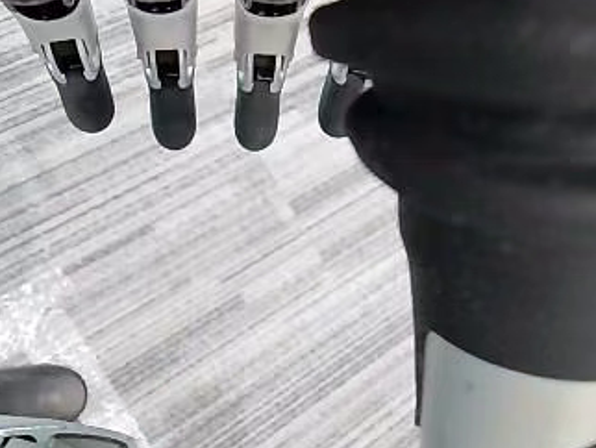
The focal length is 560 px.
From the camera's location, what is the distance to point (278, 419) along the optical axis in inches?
24.56

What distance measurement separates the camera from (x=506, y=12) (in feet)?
0.17

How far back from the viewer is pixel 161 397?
584 mm

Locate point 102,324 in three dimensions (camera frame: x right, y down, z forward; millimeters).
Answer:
(-212, 109, 581)

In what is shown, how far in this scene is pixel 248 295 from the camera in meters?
0.65

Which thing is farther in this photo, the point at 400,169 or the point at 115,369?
the point at 115,369

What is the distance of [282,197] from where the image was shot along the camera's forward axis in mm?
689

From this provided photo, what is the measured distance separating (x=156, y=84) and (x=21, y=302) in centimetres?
45.8

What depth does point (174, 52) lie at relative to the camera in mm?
177

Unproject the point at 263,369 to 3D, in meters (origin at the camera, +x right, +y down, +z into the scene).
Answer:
(-0.039, 0.168, 0.631)

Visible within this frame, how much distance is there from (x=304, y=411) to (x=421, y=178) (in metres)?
0.61

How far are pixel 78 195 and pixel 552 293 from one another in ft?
1.99

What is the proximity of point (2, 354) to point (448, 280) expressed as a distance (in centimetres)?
58.4

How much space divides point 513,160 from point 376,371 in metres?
0.65

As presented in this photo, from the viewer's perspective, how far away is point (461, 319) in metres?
0.07

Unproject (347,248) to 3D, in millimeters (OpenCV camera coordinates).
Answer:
(59, 32, 703)

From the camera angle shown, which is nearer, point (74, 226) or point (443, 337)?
point (443, 337)

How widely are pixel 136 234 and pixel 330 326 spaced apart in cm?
25.4

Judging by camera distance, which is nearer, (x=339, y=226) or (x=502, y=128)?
(x=502, y=128)

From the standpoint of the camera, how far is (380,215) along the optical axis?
2.406ft

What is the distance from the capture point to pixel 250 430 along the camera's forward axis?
0.61 meters
